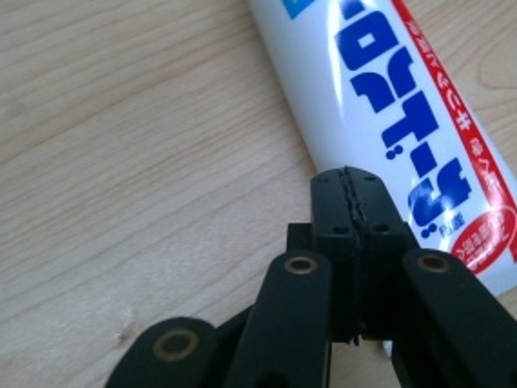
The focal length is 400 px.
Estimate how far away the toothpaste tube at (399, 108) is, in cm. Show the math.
Physical span ≈ 4.5 cm
Edge pixels: (315, 163), (448, 78)
Apparent span = sqrt((448 - 315)^2 + (163 - 78)^2) = 158 px
Distance from the camera = focal length * physical span / apparent span = 400 * 4.5 / 158 = 11.4 cm
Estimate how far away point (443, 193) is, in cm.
10.7
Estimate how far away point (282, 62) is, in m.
0.120
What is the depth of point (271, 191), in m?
0.124
